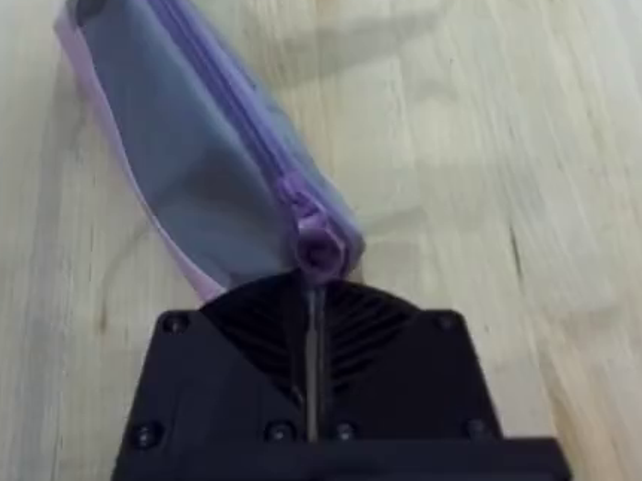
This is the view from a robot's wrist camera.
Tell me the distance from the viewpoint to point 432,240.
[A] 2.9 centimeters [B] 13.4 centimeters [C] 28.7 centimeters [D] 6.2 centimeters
C
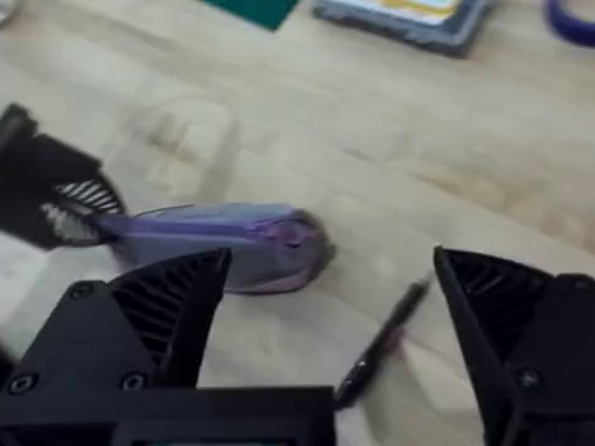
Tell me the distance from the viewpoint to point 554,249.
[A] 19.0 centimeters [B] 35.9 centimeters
B
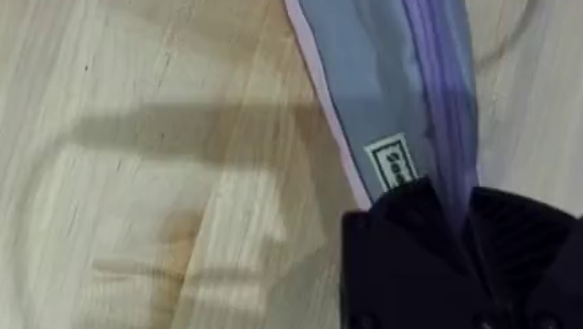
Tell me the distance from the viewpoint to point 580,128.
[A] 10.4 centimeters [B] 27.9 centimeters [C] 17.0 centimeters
B
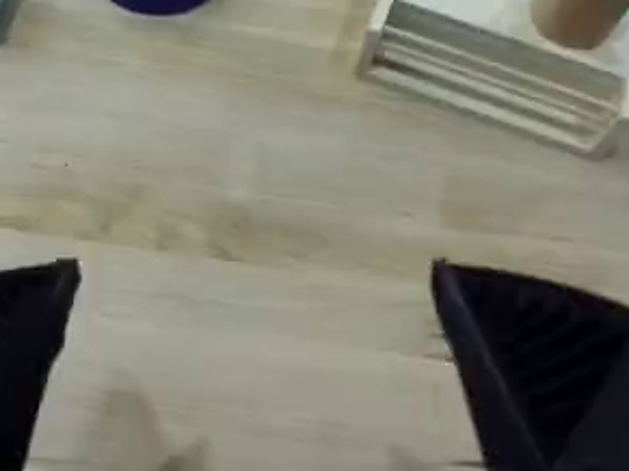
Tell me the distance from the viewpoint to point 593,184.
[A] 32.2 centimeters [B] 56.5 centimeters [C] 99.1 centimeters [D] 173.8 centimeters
B
